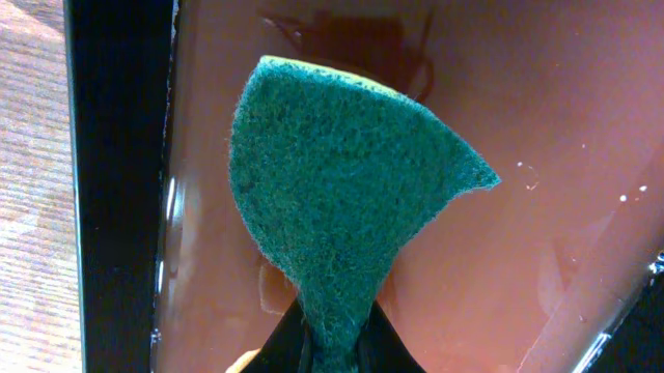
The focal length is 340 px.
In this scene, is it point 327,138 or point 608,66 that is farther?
point 608,66

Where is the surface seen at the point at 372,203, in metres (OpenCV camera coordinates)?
(0.008, 0.003, 0.071)

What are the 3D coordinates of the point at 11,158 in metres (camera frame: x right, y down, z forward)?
(-0.121, -0.011, 0.124)

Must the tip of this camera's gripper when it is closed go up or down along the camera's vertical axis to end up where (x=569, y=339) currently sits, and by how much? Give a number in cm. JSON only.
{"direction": "down", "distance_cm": 2.9}

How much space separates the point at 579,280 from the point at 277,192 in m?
0.12

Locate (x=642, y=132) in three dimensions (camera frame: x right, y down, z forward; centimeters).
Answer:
(9.7, -1.7, 10.5)

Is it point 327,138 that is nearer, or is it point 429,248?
point 327,138

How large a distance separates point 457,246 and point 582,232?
0.144 ft

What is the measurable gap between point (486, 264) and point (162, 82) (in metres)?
0.13

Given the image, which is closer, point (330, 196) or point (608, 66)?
point (330, 196)

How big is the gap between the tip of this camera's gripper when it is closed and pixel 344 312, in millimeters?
24

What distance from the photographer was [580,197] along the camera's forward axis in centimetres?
11.4

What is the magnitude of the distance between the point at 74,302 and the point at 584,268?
21.2 cm

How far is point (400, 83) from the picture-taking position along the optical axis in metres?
0.10

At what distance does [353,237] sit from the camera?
0.07 meters

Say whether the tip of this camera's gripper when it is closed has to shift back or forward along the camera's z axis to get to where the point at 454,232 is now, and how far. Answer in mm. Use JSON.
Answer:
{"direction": "forward", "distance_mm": 26}

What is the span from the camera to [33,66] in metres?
0.11

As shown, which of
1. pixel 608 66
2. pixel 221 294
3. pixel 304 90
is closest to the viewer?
pixel 304 90

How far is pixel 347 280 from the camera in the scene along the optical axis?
0.07m

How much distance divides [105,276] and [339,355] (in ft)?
0.25

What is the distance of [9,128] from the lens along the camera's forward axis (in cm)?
12.0

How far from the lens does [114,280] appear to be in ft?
0.34

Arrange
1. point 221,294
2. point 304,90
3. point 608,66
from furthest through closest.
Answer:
point 221,294 → point 608,66 → point 304,90

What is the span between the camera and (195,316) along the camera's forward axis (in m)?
0.14

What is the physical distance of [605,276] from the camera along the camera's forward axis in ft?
0.41

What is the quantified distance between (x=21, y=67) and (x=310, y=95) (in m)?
0.11

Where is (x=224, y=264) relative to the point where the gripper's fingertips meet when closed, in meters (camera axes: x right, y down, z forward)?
(-0.042, -0.003, 0.036)
